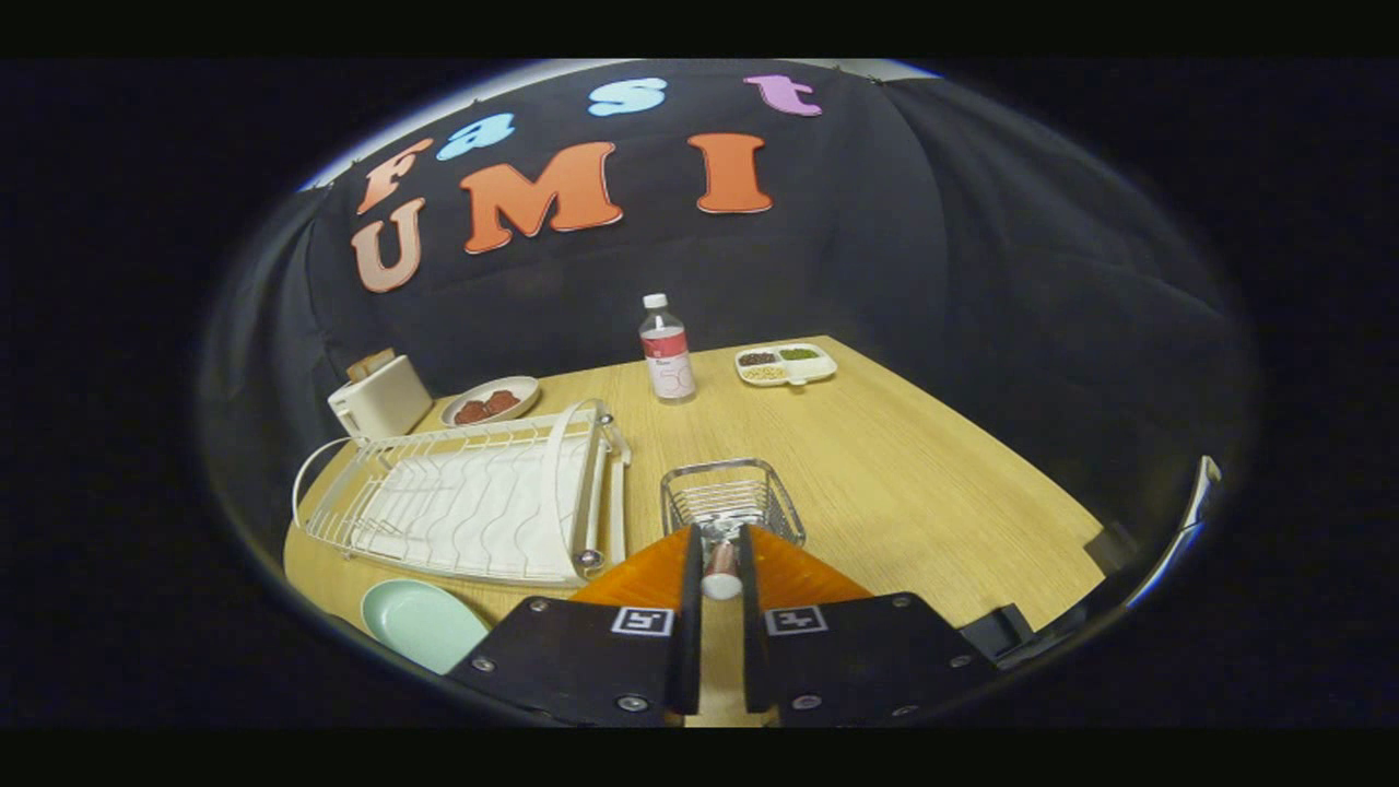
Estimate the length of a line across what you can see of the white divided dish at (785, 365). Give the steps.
Real size ≈ 17.3 cm
Edge pixels: (736, 365), (837, 365)
Size in the image = 837 - 736 = 101 px
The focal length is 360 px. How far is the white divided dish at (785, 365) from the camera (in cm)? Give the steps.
Distance from the camera = focal length × real size / size in the image = 360 × 17.3 / 101 = 61.7 cm
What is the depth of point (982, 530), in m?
0.24
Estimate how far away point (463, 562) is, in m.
0.25
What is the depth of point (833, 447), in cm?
38.5
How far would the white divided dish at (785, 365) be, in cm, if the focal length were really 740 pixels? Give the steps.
Distance from the camera = focal length × real size / size in the image = 740 × 17.3 / 101 = 126.8 cm
